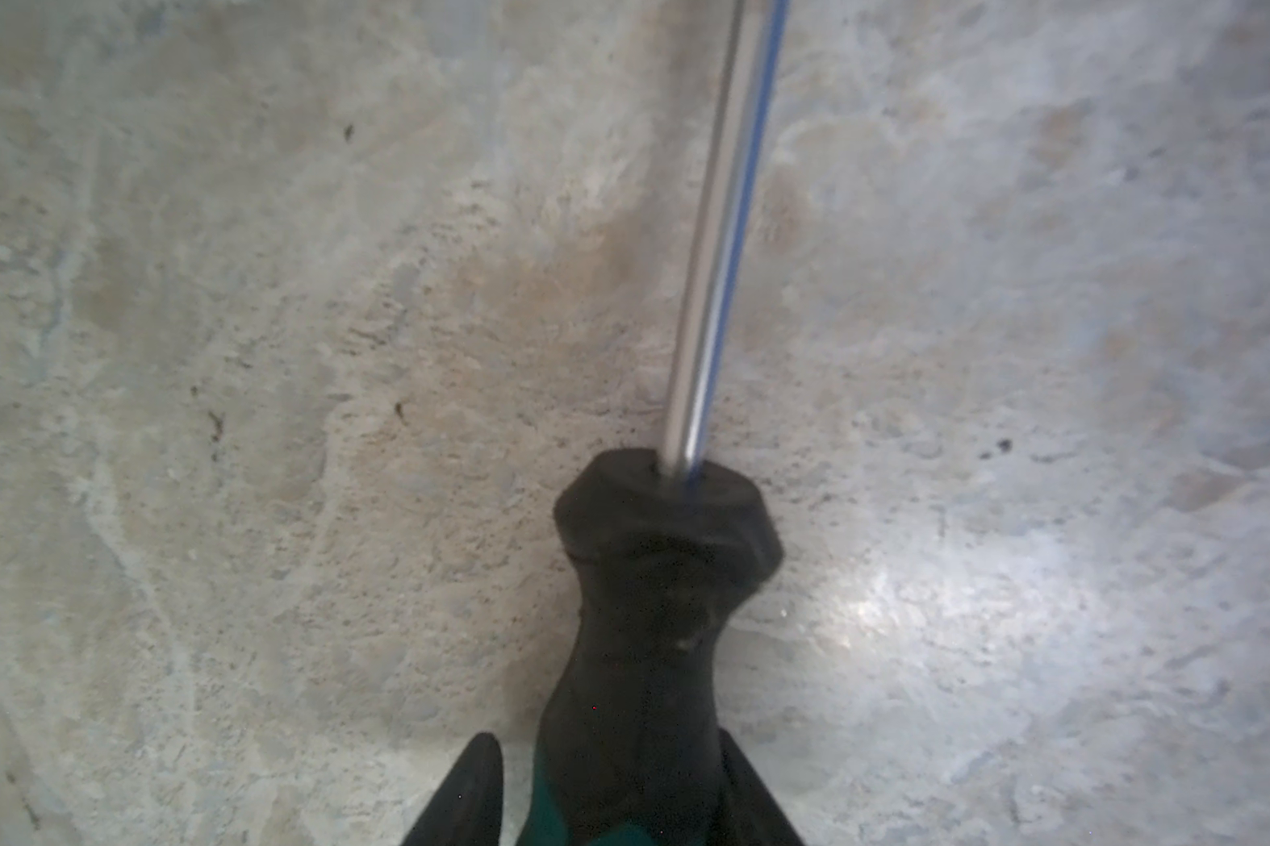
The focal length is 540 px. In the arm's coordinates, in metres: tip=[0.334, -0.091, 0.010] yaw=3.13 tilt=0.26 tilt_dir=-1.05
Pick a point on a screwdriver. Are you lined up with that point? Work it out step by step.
Screwdriver: pixel (687, 799)
Where the gripper would land: (604, 746)
Offset right in the image ≈ 0.013 m
Offset up in the image ≈ 0.010 m, after correcting for the viewing angle (in raw pixels, the point is below the landing spot)
Image right, in the arm's axes = (cos(yaw), sin(yaw)) = (cos(3.13), sin(3.13)) = (-1.000, 0.012)
Image up, in the arm's axes = (-sin(yaw), cos(yaw)) = (-0.012, -1.000)
Move = offset right · image right + offset up · image up = 0.013 · (-1.000, 0.012) + 0.010 · (-0.012, -1.000) = (-0.013, -0.010) m
Target = tip + move = (0.334, -0.091) + (-0.013, -0.010) = (0.321, -0.101) m
Distance to move = √((-0.013)² + (-0.010)²) = 0.016 m
Lined up (within 0.02 m)? 0.016 < 0.02, so yes
